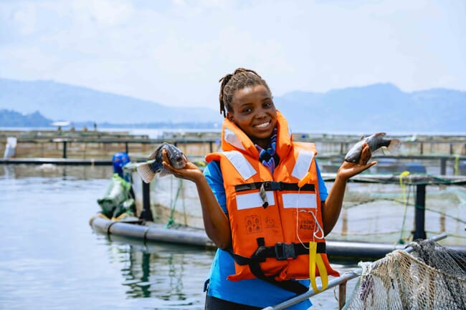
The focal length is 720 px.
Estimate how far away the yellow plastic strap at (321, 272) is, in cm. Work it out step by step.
Edges: (318, 253), (324, 289)
Physical size ≈ 16.0 cm
Apparent size = √((324 − 318)² + (289 − 253)²) = 36 px
Depth = focal length × physical size ÷ apparent size = 720 × 16.0 ÷ 36 = 320.0 cm
